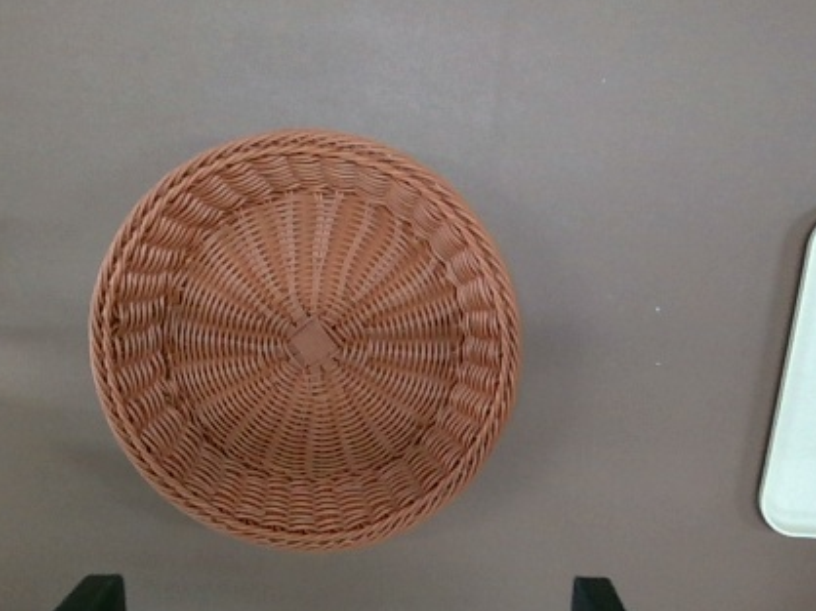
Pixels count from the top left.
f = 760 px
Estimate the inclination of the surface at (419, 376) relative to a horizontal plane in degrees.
About 5°
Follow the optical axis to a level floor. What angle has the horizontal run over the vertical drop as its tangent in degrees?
About 9°
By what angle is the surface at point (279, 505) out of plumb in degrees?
About 35°
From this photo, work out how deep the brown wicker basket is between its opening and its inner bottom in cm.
About 4.9 centimetres
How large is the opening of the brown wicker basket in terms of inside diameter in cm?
About 27.3 centimetres
